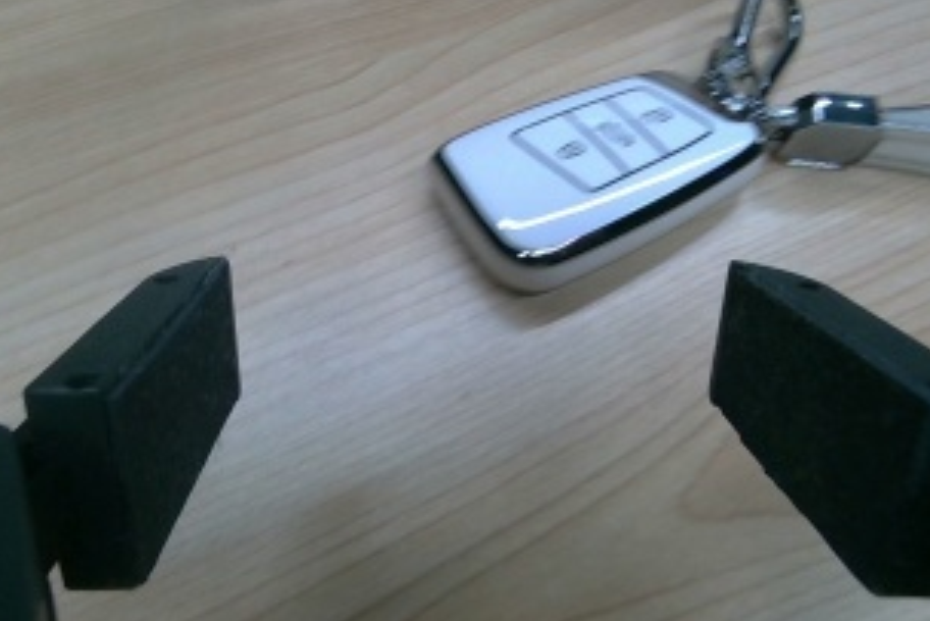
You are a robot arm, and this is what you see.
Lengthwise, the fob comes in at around six centimetres.
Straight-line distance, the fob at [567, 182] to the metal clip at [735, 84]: six centimetres.
